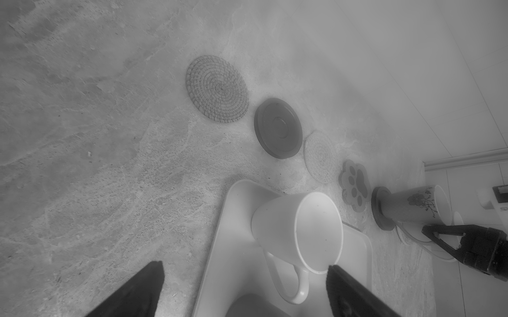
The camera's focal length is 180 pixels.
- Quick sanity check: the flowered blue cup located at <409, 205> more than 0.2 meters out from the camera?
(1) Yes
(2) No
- (1)
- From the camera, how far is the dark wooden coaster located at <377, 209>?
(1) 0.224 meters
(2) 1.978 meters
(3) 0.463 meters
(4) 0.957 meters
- (3)
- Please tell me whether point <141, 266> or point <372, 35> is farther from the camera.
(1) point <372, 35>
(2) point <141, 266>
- (1)
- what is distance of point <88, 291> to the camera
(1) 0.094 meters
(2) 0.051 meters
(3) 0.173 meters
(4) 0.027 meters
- (3)
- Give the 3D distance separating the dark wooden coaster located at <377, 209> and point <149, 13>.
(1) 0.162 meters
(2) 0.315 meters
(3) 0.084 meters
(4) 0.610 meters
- (4)
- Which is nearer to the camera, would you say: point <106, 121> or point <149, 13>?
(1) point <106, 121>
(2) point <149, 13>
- (1)
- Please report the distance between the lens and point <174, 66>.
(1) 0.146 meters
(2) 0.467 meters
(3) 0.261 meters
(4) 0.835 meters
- (3)
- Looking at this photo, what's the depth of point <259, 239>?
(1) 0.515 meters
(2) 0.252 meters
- (2)
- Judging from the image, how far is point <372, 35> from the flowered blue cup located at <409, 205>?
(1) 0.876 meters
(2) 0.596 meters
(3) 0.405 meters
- (3)
